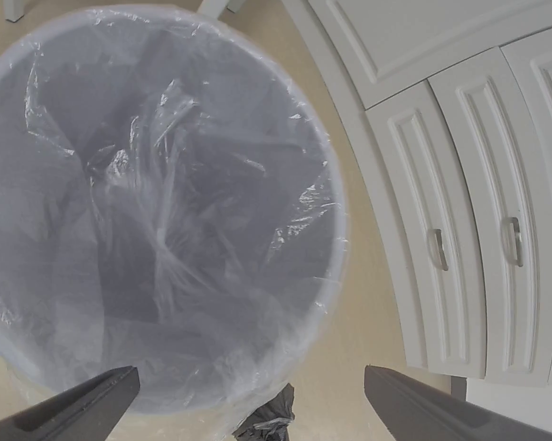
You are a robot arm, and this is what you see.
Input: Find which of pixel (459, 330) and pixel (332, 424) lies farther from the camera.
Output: pixel (459, 330)
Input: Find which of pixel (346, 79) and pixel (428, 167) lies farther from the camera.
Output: pixel (346, 79)
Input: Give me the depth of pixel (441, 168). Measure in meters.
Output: approx. 0.530 m
